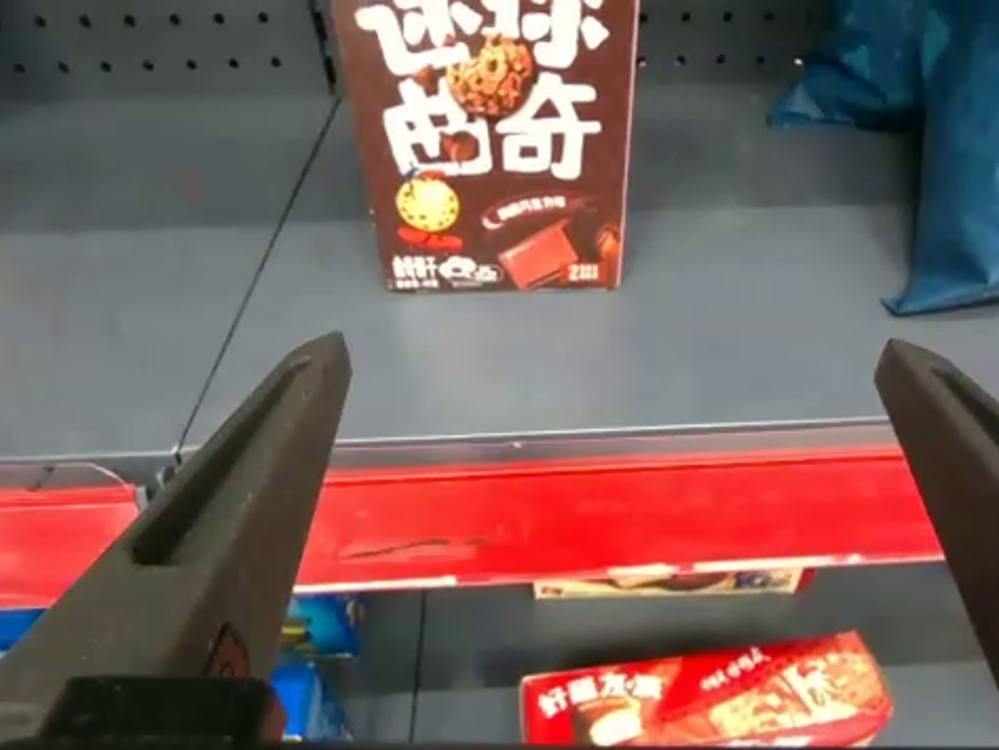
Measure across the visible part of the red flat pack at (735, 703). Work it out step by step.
Real span ≈ 24.7 cm
Edge pixels: (522, 733), (886, 683)
Span in the image = sqrt((886 - 522)^2 + (733 - 683)^2) = 367 px
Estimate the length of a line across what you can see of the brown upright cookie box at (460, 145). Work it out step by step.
Real span ≈ 8.8 cm
Edge pixels: (357, 145), (628, 145)
Span in the image = 628 - 357 = 271 px
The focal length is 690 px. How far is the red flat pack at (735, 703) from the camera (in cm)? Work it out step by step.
Distance from the camera = focal length * real span / span in the image = 690 * 24.7 / 367 = 46.4 cm
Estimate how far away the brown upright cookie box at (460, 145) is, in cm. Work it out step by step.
Distance from the camera = focal length * real span / span in the image = 690 * 8.8 / 271 = 22.4 cm
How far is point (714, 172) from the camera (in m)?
0.345
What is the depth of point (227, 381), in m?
0.230
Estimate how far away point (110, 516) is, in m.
0.205
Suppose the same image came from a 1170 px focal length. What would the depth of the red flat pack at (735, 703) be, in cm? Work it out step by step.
Distance from the camera = focal length * real span / span in the image = 1170 * 24.7 / 367 = 78.7 cm
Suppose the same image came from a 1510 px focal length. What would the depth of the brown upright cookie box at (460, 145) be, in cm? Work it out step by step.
Distance from the camera = focal length * real span / span in the image = 1510 * 8.8 / 271 = 49.0 cm
